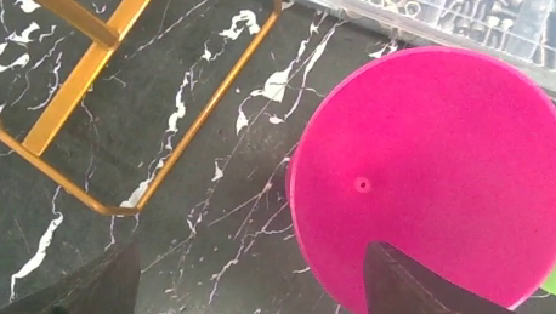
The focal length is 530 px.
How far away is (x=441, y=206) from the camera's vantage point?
0.16m

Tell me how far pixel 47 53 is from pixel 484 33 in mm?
253

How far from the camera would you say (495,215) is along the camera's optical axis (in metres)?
0.16

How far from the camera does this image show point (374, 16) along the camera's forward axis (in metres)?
0.29

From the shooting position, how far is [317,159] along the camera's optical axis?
157 millimetres

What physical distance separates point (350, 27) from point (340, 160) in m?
0.18

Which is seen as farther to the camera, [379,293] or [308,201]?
[308,201]

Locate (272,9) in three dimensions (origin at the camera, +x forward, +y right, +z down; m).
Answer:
(0.322, -0.004, -0.089)

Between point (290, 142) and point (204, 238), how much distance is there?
0.255 feet

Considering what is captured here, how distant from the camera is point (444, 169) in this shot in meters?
0.16

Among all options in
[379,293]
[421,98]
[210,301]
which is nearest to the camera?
[379,293]

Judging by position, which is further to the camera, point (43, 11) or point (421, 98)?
point (43, 11)

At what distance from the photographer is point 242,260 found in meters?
0.32

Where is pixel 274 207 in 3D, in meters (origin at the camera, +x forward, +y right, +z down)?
(0.317, -0.002, 0.031)

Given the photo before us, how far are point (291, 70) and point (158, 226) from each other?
12.4 centimetres

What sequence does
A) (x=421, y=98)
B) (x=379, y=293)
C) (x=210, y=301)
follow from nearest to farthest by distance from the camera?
(x=379, y=293) < (x=421, y=98) < (x=210, y=301)

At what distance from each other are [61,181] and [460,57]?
25.0cm

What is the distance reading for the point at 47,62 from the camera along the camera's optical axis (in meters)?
0.32

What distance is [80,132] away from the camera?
31.8 cm

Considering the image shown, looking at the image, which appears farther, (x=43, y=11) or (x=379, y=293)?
(x=43, y=11)

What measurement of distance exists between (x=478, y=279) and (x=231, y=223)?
0.18 metres

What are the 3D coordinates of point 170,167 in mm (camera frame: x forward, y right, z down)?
(316, -65, 7)

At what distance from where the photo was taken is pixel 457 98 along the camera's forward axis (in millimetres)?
154
